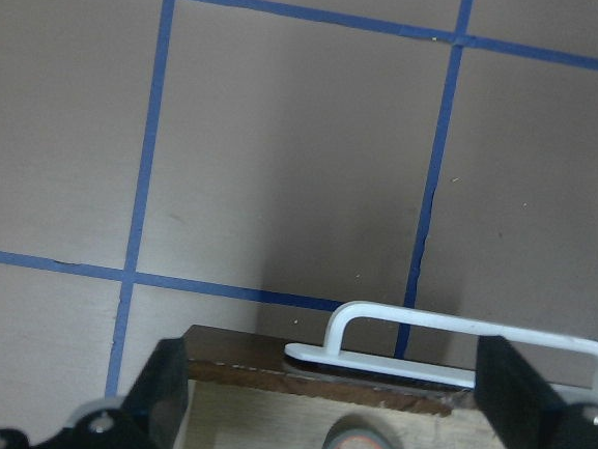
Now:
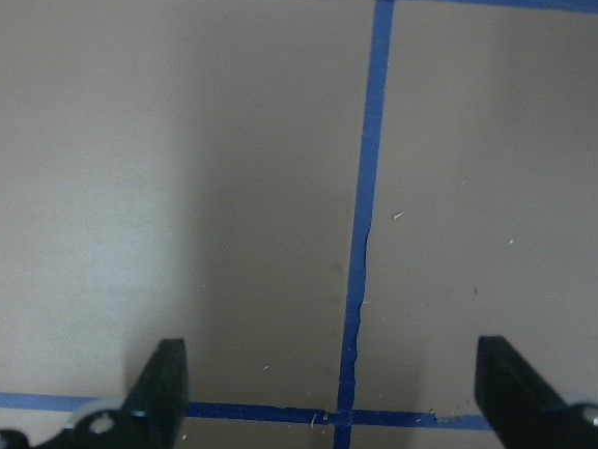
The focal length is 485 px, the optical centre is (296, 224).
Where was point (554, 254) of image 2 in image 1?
[552, 215]
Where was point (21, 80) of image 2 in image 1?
[228, 69]
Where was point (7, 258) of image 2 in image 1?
[198, 183]
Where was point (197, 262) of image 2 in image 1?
[322, 198]
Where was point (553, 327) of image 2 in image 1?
[550, 265]
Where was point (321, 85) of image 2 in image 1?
[414, 93]
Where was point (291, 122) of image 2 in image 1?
[393, 114]
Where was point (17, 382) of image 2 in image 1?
[187, 270]
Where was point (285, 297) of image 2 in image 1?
[377, 227]
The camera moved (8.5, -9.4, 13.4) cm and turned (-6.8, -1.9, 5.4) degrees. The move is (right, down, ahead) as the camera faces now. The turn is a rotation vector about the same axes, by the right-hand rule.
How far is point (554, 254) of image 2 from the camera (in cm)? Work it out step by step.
Match in image 1: (552, 215)
Lens distortion: small
Without the rotation = (552, 215) rotated by (6.8, 1.9, -5.4) degrees = (571, 131)
Shift in y = 131 − 254 = -123 px
Pixels from centre = 131 − 224 = -93 px
Depth = (focal length × move down − pixels from centre × move ahead) ÷ shift = (485 × (-9.4) − (-93) × 13.4) ÷ (-123) = (-4559 − (-1246.2)) ÷ (-123) = -3312.8 ÷ (-123) = 26.9 cm
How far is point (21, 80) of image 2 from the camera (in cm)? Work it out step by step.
Match in image 1: (228, 69)
Lens distortion: small
Without the rotation = (228, 69) rotated by (6.8, 1.9, -5.4) degrees = (224, 11)
Shift in x = 224 − 21 = 203 px
Pixels from centre = 224 − 296 = -72 px
Depth = (focal length × move right − pixels from centre × move ahead) ÷ shift = (485 × 8.5 − (-72) × 13.4) ÷ 203 = (4122.5 − (-964.8)) ÷ 203 = 5087.3 ÷ 203 = 25.1 cm
